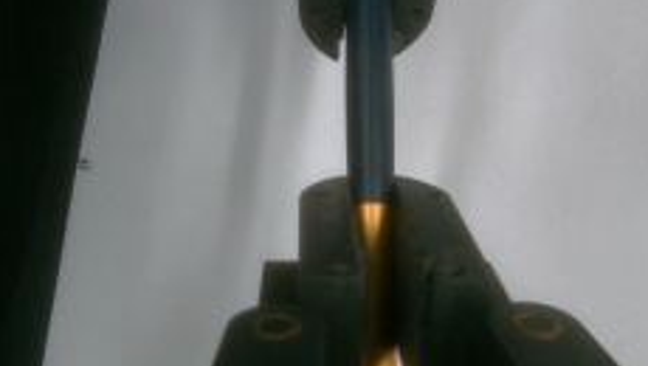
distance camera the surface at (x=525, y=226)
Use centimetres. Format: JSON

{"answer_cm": 17.8}

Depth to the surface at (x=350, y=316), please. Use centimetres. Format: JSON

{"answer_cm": 7.6}

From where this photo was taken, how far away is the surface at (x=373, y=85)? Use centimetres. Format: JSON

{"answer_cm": 9.1}

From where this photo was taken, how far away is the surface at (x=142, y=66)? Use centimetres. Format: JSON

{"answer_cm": 16.8}

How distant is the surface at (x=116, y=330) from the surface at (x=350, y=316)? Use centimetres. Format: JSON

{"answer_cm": 11.1}

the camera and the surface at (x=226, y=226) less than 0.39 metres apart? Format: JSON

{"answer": true}

